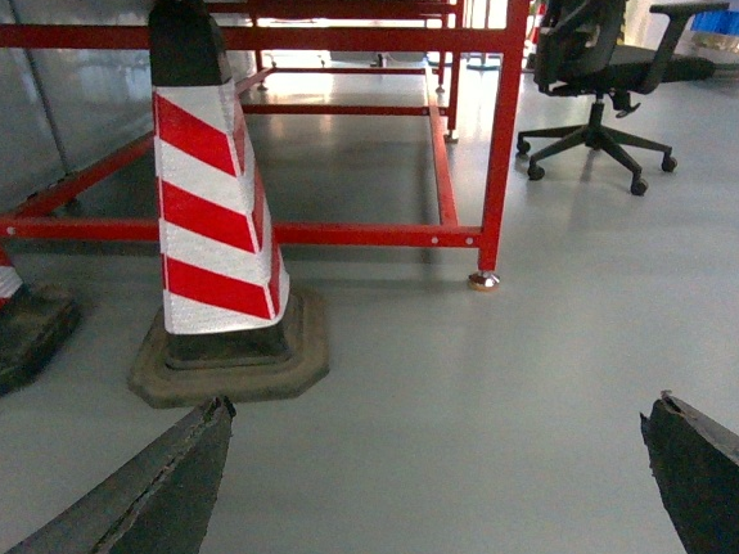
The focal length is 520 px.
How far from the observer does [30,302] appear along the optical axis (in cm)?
110.1

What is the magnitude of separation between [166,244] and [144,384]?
0.26 m

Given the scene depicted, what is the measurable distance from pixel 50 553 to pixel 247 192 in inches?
33.10

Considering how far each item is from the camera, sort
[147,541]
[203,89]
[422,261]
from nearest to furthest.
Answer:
[147,541] → [203,89] → [422,261]

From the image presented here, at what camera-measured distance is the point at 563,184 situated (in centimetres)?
191.6

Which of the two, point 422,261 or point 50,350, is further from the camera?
point 422,261

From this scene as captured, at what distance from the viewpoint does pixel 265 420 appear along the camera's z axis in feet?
2.90

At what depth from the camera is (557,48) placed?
1788 millimetres

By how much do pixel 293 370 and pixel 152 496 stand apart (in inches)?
35.57

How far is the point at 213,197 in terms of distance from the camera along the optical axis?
2.811 feet

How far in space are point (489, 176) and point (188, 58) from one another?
0.64 meters

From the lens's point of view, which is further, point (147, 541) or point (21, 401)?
point (21, 401)

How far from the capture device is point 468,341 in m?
1.07

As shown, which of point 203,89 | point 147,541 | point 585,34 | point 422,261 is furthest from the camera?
point 585,34

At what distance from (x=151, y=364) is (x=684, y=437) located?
40.08 inches

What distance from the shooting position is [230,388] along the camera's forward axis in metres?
0.92

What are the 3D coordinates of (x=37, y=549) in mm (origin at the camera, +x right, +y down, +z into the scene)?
(-42, 35, 66)

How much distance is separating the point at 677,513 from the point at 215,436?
0.276ft

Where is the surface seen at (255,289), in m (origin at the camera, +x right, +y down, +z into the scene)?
(-0.202, 0.024, 0.924)

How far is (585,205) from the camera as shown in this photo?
5.676 ft

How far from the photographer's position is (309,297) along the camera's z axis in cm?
117.8

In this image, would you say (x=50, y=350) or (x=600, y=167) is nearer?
(x=50, y=350)

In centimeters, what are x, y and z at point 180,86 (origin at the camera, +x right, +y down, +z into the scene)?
(-28.3, -28.5, 79.3)
